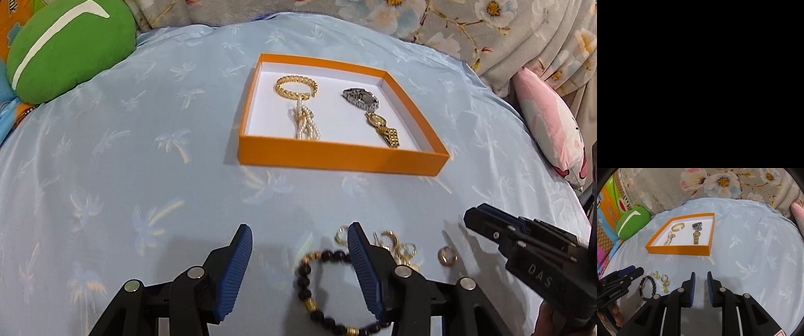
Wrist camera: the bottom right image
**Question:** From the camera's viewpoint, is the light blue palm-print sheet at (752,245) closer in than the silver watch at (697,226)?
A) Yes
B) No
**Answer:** A

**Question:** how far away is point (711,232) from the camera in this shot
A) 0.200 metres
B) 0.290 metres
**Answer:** A

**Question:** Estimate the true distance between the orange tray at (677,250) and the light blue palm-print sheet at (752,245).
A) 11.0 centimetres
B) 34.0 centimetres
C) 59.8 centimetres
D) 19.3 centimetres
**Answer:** D

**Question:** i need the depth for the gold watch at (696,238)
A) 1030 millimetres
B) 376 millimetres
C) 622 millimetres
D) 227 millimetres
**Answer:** D

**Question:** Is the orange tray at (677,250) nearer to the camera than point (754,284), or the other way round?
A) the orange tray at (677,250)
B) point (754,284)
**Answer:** B

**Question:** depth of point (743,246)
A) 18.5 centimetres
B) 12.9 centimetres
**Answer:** A

